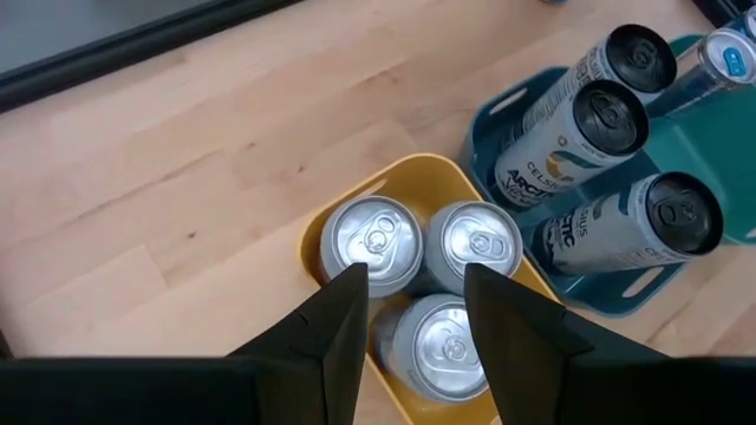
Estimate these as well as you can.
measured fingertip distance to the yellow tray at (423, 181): 0.218 metres
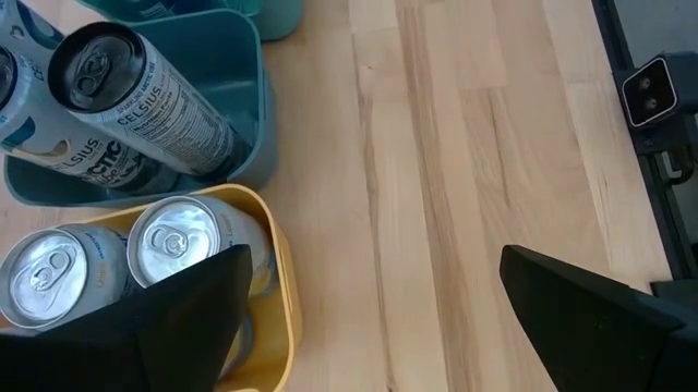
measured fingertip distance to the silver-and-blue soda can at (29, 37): 0.257 metres
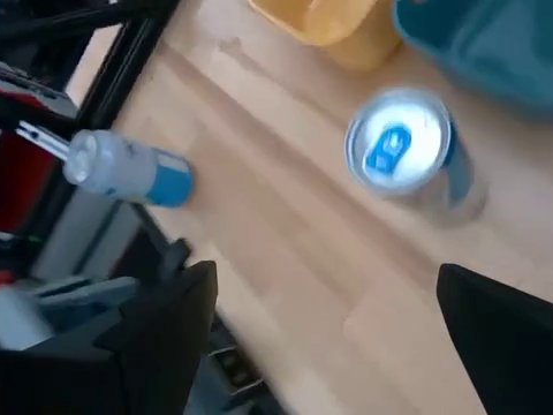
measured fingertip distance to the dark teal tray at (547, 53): 0.263 metres
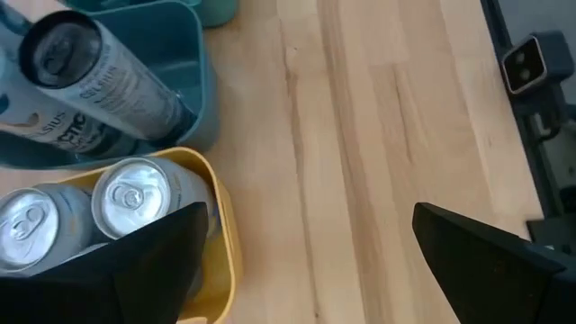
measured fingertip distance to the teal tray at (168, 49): 0.302 metres
